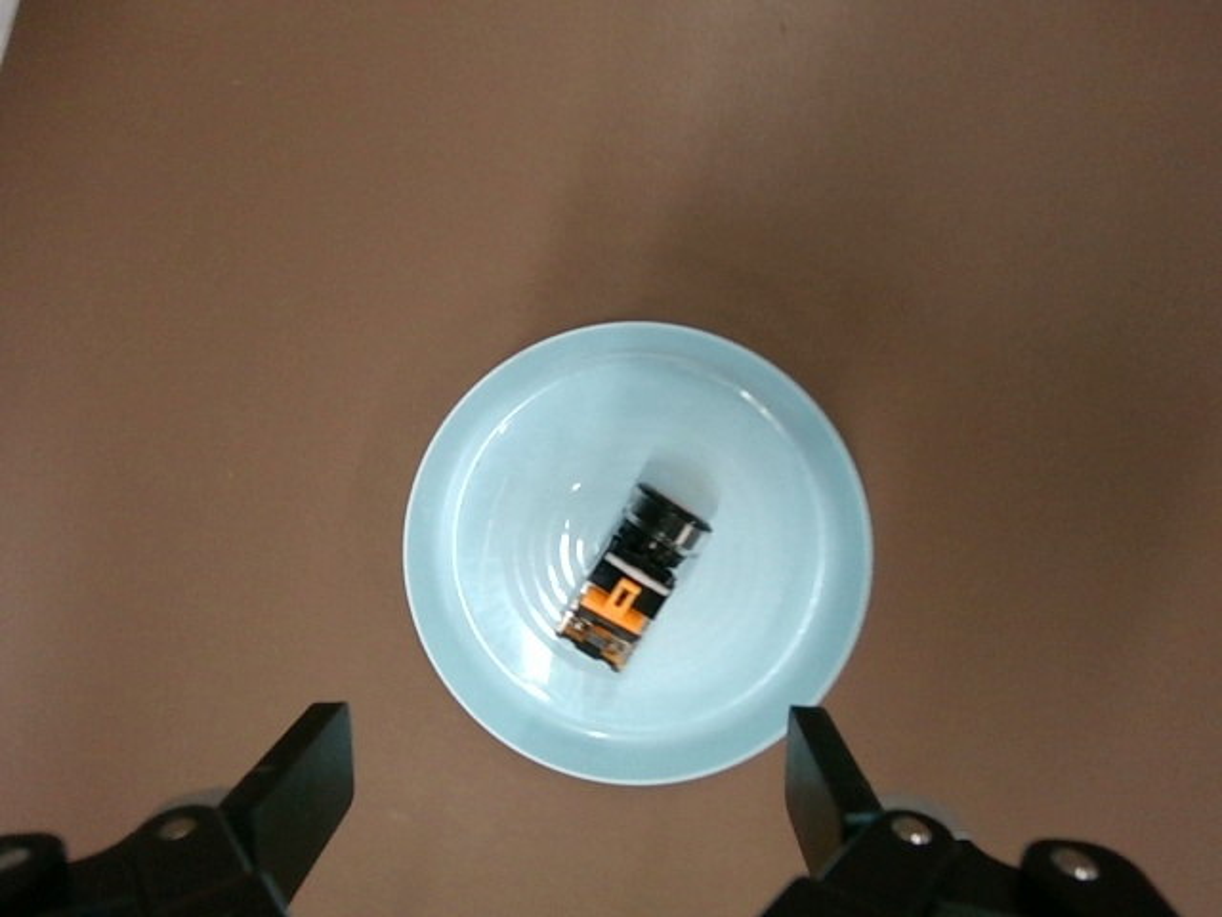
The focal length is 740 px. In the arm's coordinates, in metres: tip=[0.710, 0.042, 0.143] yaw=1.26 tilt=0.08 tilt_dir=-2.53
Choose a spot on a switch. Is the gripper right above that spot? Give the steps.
Switch: at (636, 577)
Spot straight below the gripper: (608, 621)
Gap right in the picture ≈ 0.011 m
Gap up in the picture ≈ 0.017 m
Picture right, in the arm's axes = (cos(yaw), sin(yaw)) = (cos(1.26), sin(1.26)) = (0.306, 0.952)
Picture up, in the arm's axes = (-sin(yaw), cos(yaw)) = (-0.952, 0.306)
Move = gap right × picture right + gap up × picture up = 0.011 × (0.306, 0.952) + 0.017 × (-0.952, 0.306) = (-0.013, 0.016) m
Goal = tip + move = (0.710, 0.042) + (-0.013, 0.016) = (0.697, 0.058) m
Length of the move = √((-0.013)² + 0.016²) = 0.021 m
Lined up (within 0.02 m)? 0.021 ≥ 0.02, so no
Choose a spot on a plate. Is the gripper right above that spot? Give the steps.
Plate: at (478, 650)
Spot straight below the gripper: (608, 621)
Gap right in the picture ≈ -0.056 m
Gap up in the picture ≈ -0.018 m
Picture right, in the arm's axes = (cos(yaw), sin(yaw)) = (cos(1.26), sin(1.26)) = (0.306, 0.952)
Picture up, in the arm's axes = (-sin(yaw), cos(yaw)) = (-0.952, 0.306)
Move = gap right × picture right + gap up × picture up = -0.056 × (0.306, 0.952) + (-0.018) × (-0.952, 0.306) = (0.000, -0.059) m
Goal = tip + move = (0.710, 0.042) + (0.000, -0.059) = (0.710, -0.017) m
Length of the move = √(0.000² + (-0.059)²) = 0.059 m
Lined up (within 0.02 m)? 0.059 ≥ 0.02, so no
